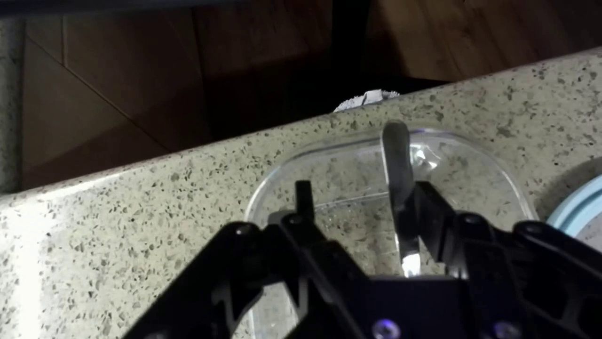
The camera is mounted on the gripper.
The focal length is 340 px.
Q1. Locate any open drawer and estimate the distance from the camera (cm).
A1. I can't spot any open drawer.

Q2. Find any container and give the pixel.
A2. (516, 190)

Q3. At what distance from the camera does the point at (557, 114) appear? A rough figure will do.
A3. 22 cm

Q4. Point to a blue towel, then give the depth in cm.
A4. No blue towel in view, so I can't say.

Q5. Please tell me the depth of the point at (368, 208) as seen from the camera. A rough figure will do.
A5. 21 cm

